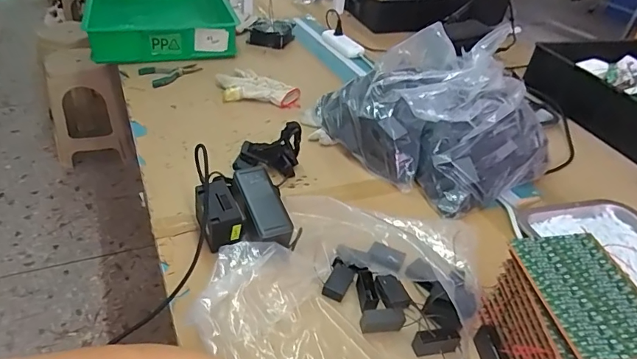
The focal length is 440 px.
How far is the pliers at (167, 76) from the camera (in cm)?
109.1
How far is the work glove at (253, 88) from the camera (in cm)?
102.4
